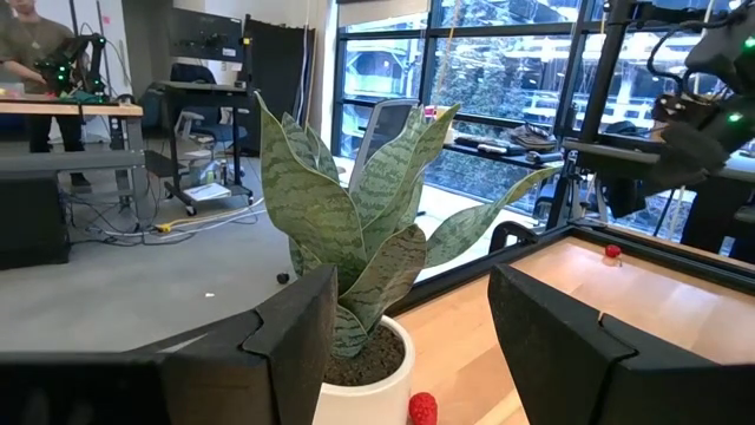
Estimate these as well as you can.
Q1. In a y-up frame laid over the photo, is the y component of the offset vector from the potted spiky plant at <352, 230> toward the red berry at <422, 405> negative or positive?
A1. negative

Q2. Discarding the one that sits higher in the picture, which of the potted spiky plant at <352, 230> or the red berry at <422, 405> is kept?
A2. the red berry

